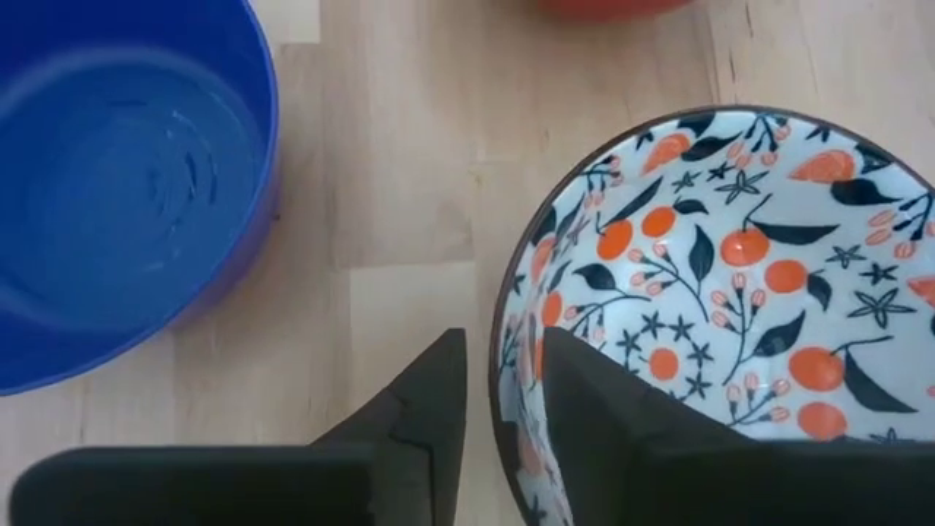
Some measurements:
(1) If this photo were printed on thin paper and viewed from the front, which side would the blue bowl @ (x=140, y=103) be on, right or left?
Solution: left
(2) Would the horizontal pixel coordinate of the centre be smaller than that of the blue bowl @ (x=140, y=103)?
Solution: no
